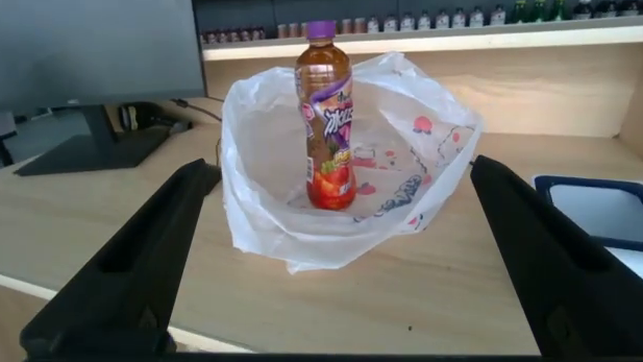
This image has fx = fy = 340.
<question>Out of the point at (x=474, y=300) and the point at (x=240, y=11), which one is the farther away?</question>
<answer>the point at (x=240, y=11)</answer>
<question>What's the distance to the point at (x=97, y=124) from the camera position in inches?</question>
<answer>27.2 inches</answer>
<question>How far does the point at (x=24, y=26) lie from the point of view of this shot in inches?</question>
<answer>24.4 inches</answer>
